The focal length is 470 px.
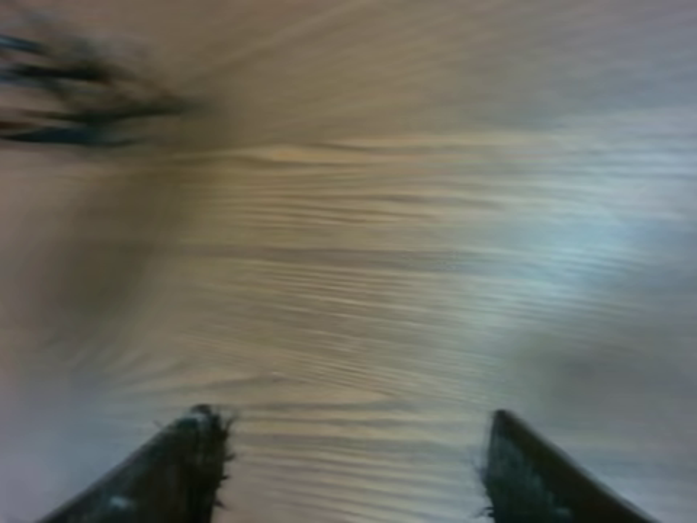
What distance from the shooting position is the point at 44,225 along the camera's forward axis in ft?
1.561

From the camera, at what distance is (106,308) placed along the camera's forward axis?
425mm

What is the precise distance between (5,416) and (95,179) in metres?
0.276

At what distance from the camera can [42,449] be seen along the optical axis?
0.468 m

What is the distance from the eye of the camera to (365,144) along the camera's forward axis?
1.001ft

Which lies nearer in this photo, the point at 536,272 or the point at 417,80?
the point at 536,272

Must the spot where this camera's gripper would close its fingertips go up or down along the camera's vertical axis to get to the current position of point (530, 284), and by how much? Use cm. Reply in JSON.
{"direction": "up", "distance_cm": 2.2}

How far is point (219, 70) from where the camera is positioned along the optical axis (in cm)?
36.8

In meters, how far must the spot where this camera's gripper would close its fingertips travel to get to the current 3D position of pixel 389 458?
0.216

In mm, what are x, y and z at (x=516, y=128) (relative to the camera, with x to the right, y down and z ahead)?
(94, -74, 260)

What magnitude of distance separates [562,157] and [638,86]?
48 millimetres

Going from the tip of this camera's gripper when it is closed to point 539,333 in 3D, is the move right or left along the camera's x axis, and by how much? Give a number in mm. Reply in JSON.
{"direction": "right", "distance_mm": 101}

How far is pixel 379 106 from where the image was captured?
0.301 m

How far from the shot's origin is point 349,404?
0.305 metres

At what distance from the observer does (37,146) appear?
486mm

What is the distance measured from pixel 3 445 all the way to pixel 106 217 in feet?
0.927

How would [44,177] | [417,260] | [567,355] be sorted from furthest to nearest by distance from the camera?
[44,177]
[417,260]
[567,355]

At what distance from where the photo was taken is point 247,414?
346 millimetres

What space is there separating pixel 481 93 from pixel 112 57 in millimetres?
346

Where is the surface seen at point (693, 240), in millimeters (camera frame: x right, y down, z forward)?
(165, -10, 219)

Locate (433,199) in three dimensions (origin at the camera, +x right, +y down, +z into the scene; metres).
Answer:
(0.051, -0.037, 0.282)

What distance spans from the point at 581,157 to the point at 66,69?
1.564ft

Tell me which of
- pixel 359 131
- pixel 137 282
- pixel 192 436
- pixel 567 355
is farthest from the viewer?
pixel 137 282

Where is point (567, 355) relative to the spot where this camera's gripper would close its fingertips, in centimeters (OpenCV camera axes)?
(11.3, 1.5, 15.0)

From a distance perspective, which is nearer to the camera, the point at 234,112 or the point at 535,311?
the point at 535,311

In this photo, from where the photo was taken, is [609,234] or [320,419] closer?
[609,234]
